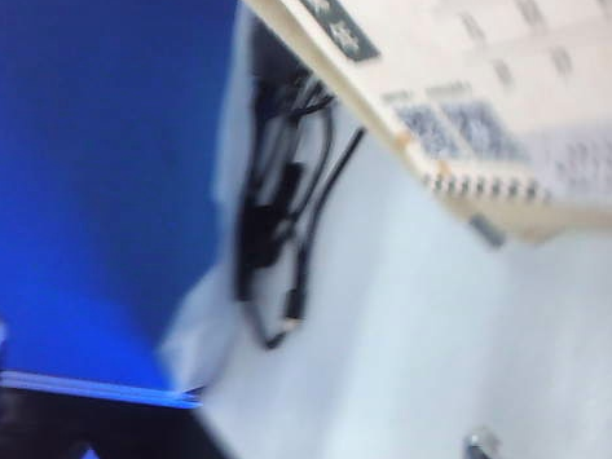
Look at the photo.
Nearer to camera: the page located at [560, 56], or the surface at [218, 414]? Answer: The page located at [560, 56] is closer.
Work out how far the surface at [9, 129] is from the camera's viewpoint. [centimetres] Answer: It's about 44.0 centimetres away.
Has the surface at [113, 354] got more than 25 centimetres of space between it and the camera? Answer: Yes
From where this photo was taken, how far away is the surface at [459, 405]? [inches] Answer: It's 7.6 inches away.
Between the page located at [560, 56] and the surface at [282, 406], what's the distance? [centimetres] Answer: Just about 26.8 centimetres.
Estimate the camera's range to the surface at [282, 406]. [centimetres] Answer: Around 32.5 centimetres.
